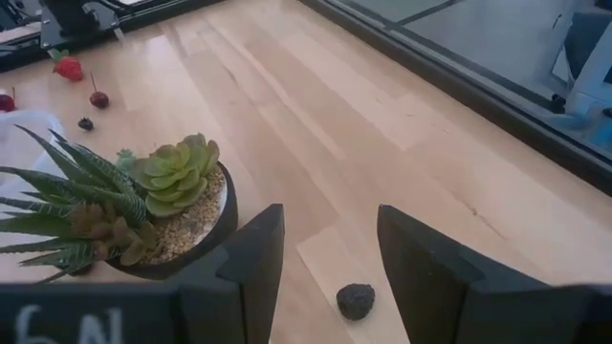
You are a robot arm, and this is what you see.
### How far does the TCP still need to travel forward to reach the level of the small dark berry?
Roughly 2.8 in

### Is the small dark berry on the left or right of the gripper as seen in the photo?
Right

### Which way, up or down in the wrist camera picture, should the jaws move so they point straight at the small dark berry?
Down

